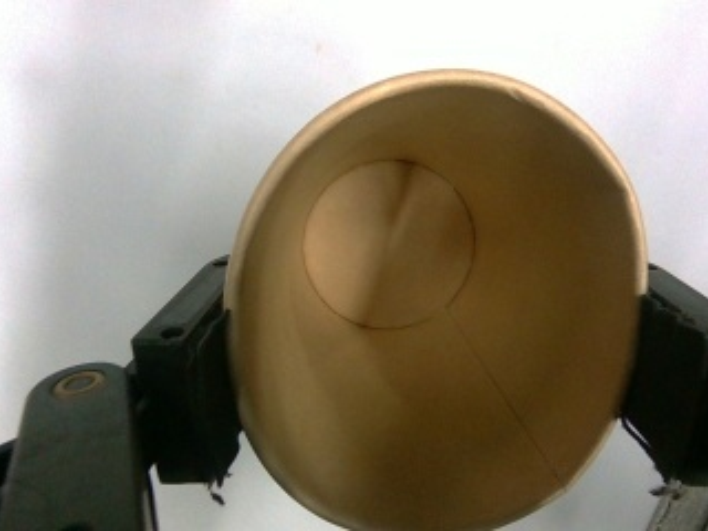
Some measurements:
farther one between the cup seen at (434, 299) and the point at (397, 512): The cup seen at (434, 299)
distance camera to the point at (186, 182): 18 cm
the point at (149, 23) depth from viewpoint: 17 cm
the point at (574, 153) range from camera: 7 cm
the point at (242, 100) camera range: 18 cm
